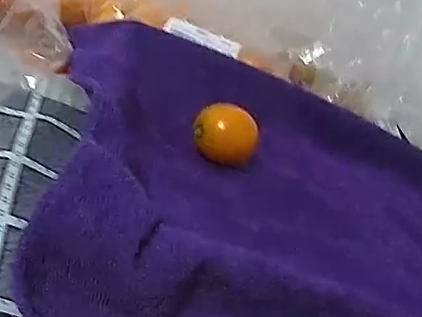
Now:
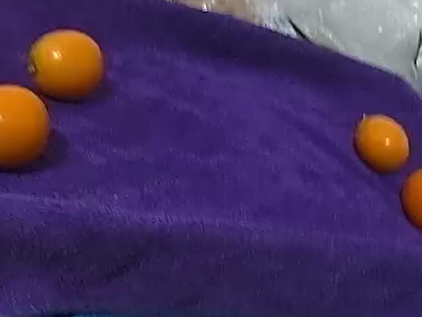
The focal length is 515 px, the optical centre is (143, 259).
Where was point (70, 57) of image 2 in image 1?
[232, 128]
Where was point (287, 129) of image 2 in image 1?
[391, 223]
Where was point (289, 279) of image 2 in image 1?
out of view
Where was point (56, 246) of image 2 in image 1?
[250, 291]
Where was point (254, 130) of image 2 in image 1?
[366, 220]
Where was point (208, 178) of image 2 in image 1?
[333, 256]
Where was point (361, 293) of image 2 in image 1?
out of view
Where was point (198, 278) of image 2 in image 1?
out of view
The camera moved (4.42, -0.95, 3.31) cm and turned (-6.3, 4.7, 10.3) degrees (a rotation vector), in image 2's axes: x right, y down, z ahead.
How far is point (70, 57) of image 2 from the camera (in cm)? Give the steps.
Same point in image 1: (232, 128)
Lens distortion: too large to triangulate
Depth ≈ 21.5 cm
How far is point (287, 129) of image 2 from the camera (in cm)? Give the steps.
Same point in image 1: (391, 223)
Lens distortion: too large to triangulate
Depth ≈ 28.2 cm
